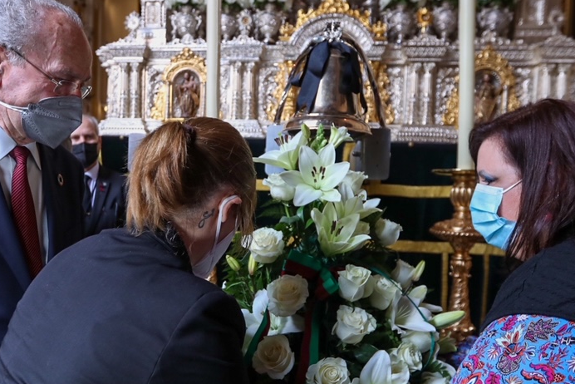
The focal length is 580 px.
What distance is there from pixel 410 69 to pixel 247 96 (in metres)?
1.20

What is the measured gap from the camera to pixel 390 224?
124 centimetres

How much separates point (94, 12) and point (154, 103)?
769cm

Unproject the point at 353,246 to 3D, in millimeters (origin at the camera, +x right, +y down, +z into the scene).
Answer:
(123, 104, 1107)

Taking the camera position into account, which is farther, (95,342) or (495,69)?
(495,69)

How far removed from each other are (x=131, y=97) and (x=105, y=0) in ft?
29.0

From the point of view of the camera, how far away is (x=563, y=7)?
5.69 m

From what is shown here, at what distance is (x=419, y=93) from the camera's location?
4363 millimetres

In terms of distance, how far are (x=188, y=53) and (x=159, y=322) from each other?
363 cm

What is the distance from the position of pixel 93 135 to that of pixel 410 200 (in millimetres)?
1839

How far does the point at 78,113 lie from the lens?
5.08 ft

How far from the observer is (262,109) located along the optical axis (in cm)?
448

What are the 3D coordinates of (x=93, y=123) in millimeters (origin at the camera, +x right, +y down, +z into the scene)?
(-1143, -401, 3371)

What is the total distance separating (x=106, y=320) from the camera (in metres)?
0.92

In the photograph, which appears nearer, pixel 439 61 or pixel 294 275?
pixel 294 275

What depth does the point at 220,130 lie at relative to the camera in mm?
1110

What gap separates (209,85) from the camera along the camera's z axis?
157 centimetres

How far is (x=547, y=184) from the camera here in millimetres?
1147

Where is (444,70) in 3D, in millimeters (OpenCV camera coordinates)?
(1146, -895, 4434)

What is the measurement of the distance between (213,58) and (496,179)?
30.5 inches

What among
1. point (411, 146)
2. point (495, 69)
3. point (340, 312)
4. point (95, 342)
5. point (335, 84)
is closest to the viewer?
point (95, 342)

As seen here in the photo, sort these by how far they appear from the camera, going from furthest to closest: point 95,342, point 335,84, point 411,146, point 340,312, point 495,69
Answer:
point 495,69
point 411,146
point 335,84
point 340,312
point 95,342

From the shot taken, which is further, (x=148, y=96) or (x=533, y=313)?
(x=148, y=96)
